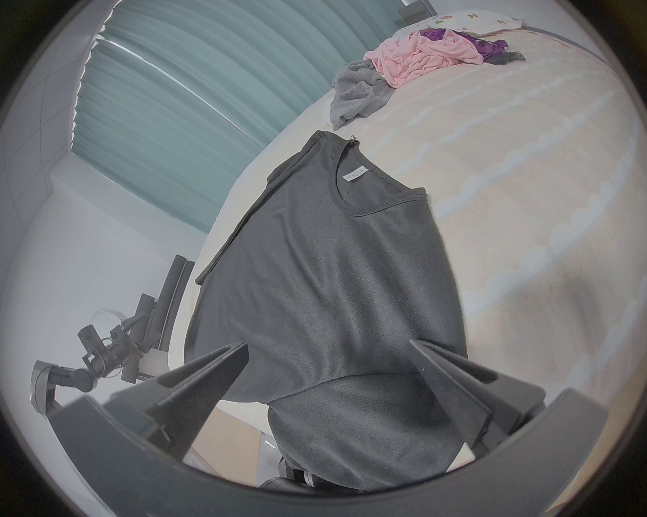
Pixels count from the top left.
Quick one: depth of point column 454, row 180? 12.6 cm
Nearer to camera: point column 215, row 207, or point column 335, row 166? Point column 335, row 166
Which is the far one, point column 294, row 362 or point column 229, row 232? Point column 229, row 232
Determine the distance from point column 338, row 283 to point column 335, row 166. 19.1 cm
depth of point column 338, row 283 15.7 cm
